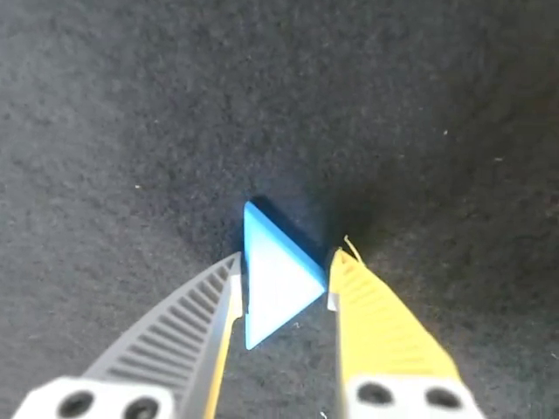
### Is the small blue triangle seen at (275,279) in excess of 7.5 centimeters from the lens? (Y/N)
Y

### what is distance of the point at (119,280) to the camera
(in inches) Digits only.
4.5

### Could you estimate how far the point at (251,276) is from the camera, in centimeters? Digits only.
11.1

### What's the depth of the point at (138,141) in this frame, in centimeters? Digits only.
9.7

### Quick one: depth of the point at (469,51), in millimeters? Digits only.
89

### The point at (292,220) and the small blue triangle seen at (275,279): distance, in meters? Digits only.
0.018

